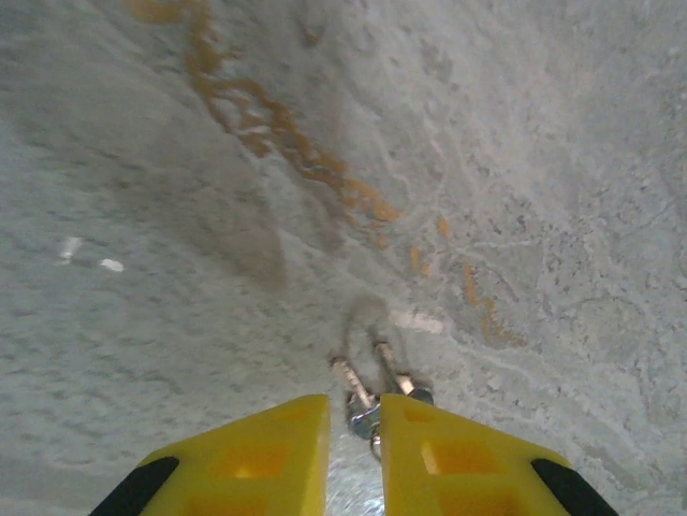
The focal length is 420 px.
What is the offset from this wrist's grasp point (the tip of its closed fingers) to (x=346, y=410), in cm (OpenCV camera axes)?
(-0.1, 0.4, 1.5)

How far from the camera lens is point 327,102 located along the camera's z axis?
0.076 meters

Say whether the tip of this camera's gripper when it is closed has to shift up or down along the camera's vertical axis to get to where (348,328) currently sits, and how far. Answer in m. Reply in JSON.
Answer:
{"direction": "up", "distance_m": 0.018}

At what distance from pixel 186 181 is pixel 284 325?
0.037 meters

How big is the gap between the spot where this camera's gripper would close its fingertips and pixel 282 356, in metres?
0.020

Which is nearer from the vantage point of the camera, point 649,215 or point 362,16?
point 362,16

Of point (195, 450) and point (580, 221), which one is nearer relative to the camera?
point (195, 450)

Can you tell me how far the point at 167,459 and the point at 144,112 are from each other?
0.184ft

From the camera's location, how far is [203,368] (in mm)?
94

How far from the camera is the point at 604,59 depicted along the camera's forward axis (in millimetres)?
83

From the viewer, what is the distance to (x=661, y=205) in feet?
0.334

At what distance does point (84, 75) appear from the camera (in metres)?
0.066

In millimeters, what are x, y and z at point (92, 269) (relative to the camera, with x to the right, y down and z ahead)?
(-47, 2, 79)

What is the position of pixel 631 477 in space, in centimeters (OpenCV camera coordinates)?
(10.5, 8.0, 15.1)

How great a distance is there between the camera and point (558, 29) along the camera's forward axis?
0.259 feet

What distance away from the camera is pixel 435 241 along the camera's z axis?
0.093 m

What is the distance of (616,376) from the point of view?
0.125m

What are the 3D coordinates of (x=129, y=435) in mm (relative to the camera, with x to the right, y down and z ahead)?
(-49, 41, 97)

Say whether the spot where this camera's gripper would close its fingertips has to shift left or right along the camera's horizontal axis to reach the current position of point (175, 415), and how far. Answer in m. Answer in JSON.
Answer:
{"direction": "left", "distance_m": 0.040}

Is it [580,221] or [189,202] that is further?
[580,221]

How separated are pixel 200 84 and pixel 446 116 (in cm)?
4.5

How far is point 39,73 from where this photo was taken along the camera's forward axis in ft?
0.213

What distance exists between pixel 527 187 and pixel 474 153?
0.63 inches

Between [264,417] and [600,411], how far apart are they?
4.36 inches
